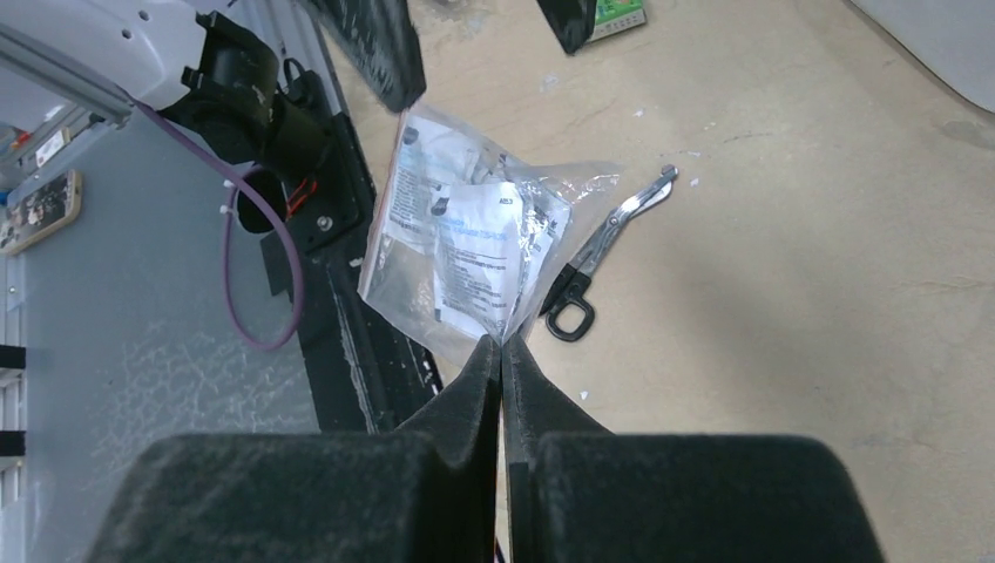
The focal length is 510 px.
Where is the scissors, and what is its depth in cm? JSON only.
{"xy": [572, 284], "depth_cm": 36.5}
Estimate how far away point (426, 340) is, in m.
0.18
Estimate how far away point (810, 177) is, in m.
0.32
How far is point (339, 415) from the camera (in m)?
0.41
